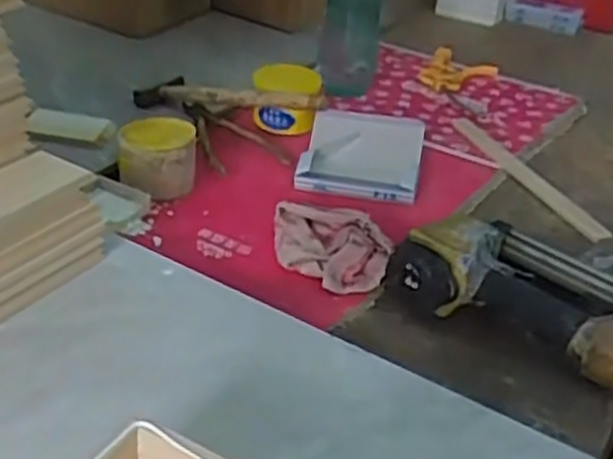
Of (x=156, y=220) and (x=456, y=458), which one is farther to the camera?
(x=156, y=220)

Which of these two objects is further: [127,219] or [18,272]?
[127,219]

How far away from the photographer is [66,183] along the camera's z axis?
64.9 cm

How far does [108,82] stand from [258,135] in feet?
0.708

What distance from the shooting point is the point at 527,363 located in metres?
0.607

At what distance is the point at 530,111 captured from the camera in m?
1.048

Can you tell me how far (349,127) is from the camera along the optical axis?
0.907 metres

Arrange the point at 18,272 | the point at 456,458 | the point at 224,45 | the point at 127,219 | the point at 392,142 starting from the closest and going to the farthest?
the point at 456,458 → the point at 18,272 → the point at 127,219 → the point at 392,142 → the point at 224,45

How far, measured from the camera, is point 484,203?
82.2 centimetres

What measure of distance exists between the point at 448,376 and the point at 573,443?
9.7cm

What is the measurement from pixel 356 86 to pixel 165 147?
46.9 cm

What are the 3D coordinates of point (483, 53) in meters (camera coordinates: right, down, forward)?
(0.340, -0.339, 1.545)

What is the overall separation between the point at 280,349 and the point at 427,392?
0.109 m

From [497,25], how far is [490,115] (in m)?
0.450

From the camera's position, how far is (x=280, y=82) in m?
0.949

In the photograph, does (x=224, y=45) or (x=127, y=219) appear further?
(x=224, y=45)

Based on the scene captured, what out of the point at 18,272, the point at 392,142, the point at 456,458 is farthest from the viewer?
the point at 392,142

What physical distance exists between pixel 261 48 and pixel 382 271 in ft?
2.110

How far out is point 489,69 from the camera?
1.142 m

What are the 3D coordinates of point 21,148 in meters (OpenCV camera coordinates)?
(-0.239, -0.068, 0.658)

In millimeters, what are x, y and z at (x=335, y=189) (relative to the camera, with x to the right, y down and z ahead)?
(31, -42, 839)

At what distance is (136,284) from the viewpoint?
626 millimetres

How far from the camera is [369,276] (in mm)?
685
